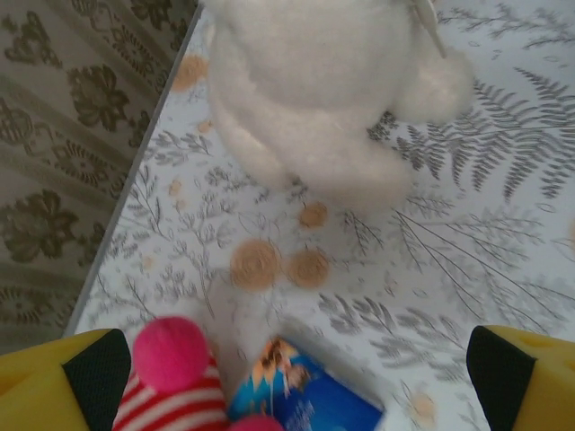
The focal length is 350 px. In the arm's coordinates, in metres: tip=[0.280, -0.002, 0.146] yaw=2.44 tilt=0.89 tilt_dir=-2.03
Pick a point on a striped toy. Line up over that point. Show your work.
Striped toy: pixel (175, 395)
Spot straight below the gripper: (360, 355)
Offset right in the image: about -0.092 m
Offset up in the image: about -0.019 m
Image right, in the arm's axes = (cos(yaw), sin(yaw)) = (cos(2.44), sin(2.44)) = (-0.764, 0.645)
Image up, in the arm's axes = (-sin(yaw), cos(yaw)) = (-0.645, -0.764)
Move = offset right * image right + offset up * image up = -0.092 * (-0.764, 0.645) + (-0.019) * (-0.645, -0.764) = (0.083, -0.045) m
New position = tip + move = (0.280, -0.002) + (0.083, -0.045) = (0.363, -0.047) m
Length of the move = sqrt(0.083^2 + (-0.045)^2) = 0.094 m
Lined up before the move (within 0.02 m)? 0.094 >= 0.02, so no
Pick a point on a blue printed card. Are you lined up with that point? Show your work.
Blue printed card: pixel (310, 409)
Spot straight below the gripper: (360, 355)
Offset right in the image: about -0.025 m
Offset up in the image: about -0.026 m
Image right, in the arm's axes = (cos(yaw), sin(yaw)) = (cos(2.44), sin(2.44)) = (-0.764, 0.645)
Image up, in the arm's axes = (-sin(yaw), cos(yaw)) = (-0.645, -0.764)
Move = offset right * image right + offset up * image up = -0.025 * (-0.764, 0.645) + (-0.026) * (-0.645, -0.764) = (0.036, 0.004) m
New position = tip + move = (0.280, -0.002) + (0.036, 0.004) = (0.316, 0.002) m
Length of the move = sqrt(0.036^2 + 0.004^2) = 0.036 m
Lined up (within 0.02 m)? 0.036 >= 0.02, so no
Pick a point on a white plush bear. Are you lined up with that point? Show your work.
White plush bear: pixel (314, 81)
Spot straight below the gripper: (360, 355)
Offset right in the image: about 0.008 m (measured parallel to the ground, though from here the point appears left of the landing spot)
Offset up in the image: about 0.091 m
Image right, in the arm's axes = (cos(yaw), sin(yaw)) = (cos(2.44), sin(2.44)) = (-0.764, 0.645)
Image up, in the arm's axes = (-sin(yaw), cos(yaw)) = (-0.645, -0.764)
Move = offset right * image right + offset up * image up = 0.008 * (-0.764, 0.645) + 0.091 * (-0.645, -0.764) = (-0.065, -0.064) m
New position = tip + move = (0.280, -0.002) + (-0.065, -0.064) = (0.215, -0.066) m
Length of the move = sqrt((-0.065)^2 + (-0.064)^2) = 0.091 m
Lined up (within 0.02 m)? 0.091 >= 0.02, so no
